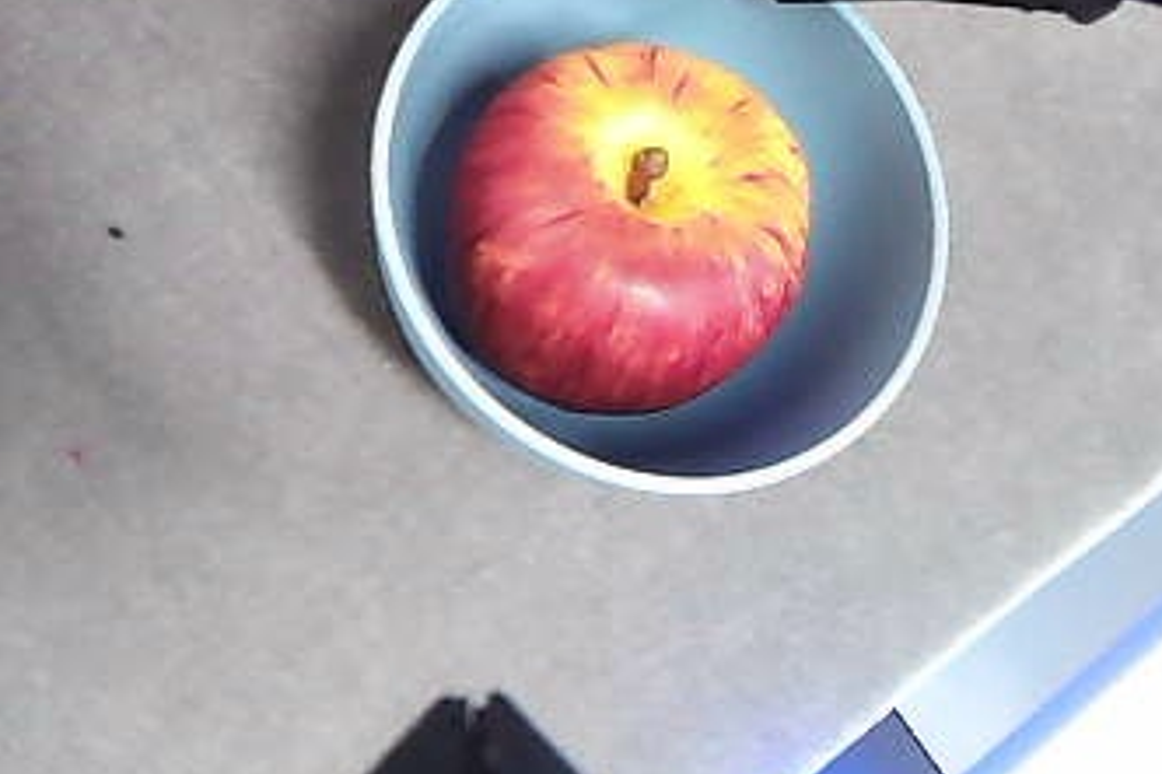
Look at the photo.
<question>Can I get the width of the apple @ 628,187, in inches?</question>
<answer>2.7 in.</answer>
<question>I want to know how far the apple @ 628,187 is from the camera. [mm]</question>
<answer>305 mm.</answer>
